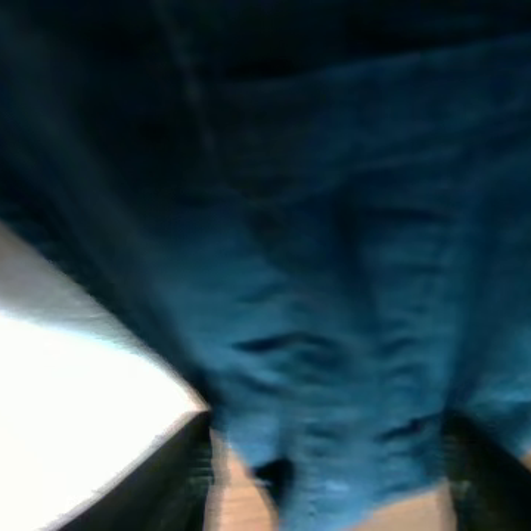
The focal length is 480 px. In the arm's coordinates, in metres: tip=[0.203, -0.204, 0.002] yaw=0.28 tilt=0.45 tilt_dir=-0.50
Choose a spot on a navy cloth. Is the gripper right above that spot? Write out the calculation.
Navy cloth: pixel (422, 211)
Going straight down, the gripper lands at: (311, 396)
Error right in the image ≈ 0.021 m
Error up in the image ≈ 0.041 m
Image right, in the arm's axes = (cos(yaw), sin(yaw)) = (cos(0.28), sin(0.28)) = (0.961, 0.276)
Image up, in the arm's axes = (-sin(yaw), cos(yaw)) = (-0.276, 0.961)
Move = error right · image right + error up · image up = 0.021 · (0.961, 0.276) + 0.041 · (-0.276, 0.961) = (0.009, 0.045) m
Goal = tip + move = (0.203, -0.204) + (0.009, 0.045) = (0.212, -0.159) m
Distance to move = √(0.009² + 0.045²) = 0.046 m
Lined up (within 0.02 m)? 0.046 ≥ 0.02, so no
